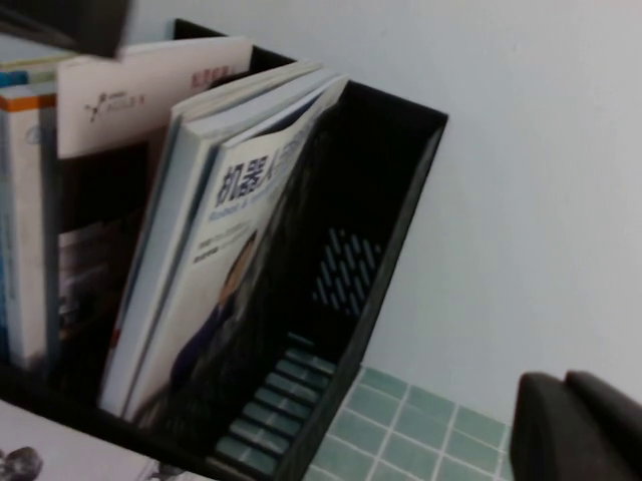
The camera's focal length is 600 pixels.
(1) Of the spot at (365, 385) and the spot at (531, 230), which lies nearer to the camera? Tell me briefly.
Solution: Going with the spot at (531, 230).
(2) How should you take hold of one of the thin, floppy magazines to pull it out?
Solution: Pinch it gently by the spine, without creasing it
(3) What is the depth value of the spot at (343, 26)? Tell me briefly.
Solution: 45.0 centimeters.
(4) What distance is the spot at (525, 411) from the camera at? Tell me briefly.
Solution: It's about 10.8 centimeters away.
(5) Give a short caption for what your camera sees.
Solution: Reading material leaning in a black desktop organizer
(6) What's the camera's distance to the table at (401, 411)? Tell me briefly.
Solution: Close to 53.6 centimeters.
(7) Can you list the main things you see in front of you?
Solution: Books and magazines, a black holder, a wall
